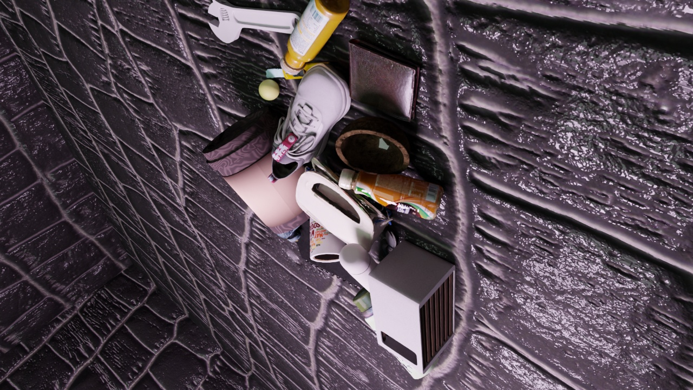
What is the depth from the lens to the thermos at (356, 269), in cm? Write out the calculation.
Edge pixels: (339, 256), (370, 288)
Physical size across the view ≈ 8.6 cm
Size in the image = √((370 − 339)² + (288 − 256)²) = 45 px
Focal length ≈ 500 px
Depth = focal length × physical size ÷ size in the image = 500 × 8.6 ÷ 45 = 95.6 cm
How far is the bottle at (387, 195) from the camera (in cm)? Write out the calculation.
Edge pixels: (339, 176), (440, 205)
Physical size across the view ≈ 17.1 cm
Size in the image = √((440 − 339)² + (205 − 176)²) = 105 px
Depth = focal length × physical size ÷ size in the image = 500 × 17.1 ÷ 105 = 81.4 cm
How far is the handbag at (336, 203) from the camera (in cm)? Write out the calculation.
Edge pixels: (299, 177), (377, 237)
Physical size across the view ≈ 18.5 cm
Size in the image = √((377 − 299)² + (237 − 177)²) = 98 px
Depth = focal length × physical size ÷ size in the image = 500 × 18.5 ÷ 98 = 94.4 cm
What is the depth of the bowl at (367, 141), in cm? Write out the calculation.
Edge pixels: (335, 145), (409, 145)
Physical size across the view ≈ 12.0 cm
Size in the image = 409 − 335 = 74 px
Depth = focal length × physical size ÷ size in the image = 500 × 12.0 ÷ 74 = 81.1 cm
